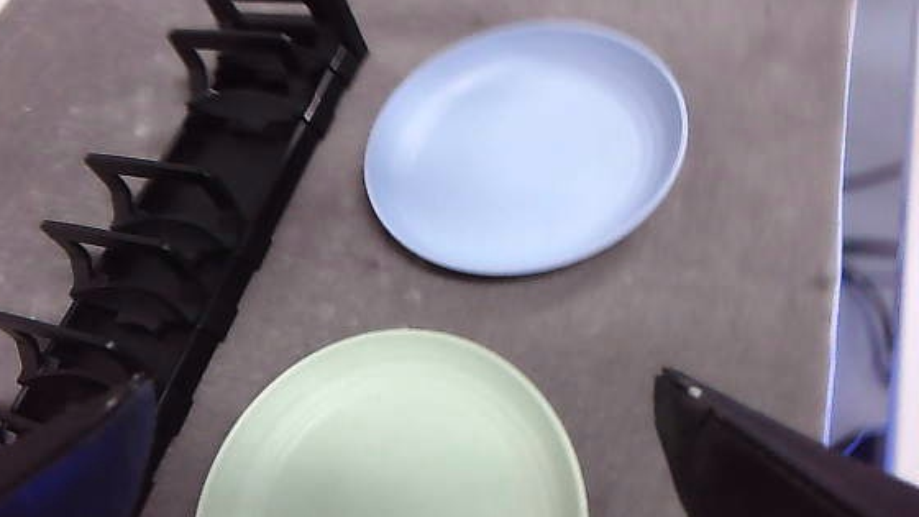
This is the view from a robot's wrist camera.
Q: Looking at the blue plate seen at (530, 143), how wide is it? I need it in cm. Just the number.
A: 20.2
Q: what depth is the blue plate seen at (530, 143) at
I need it in cm. Just the number.
A: 48.7
